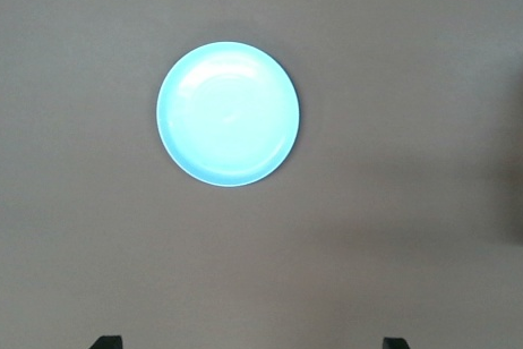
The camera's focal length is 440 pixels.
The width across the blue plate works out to 7 in.
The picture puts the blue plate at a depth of 23 in.
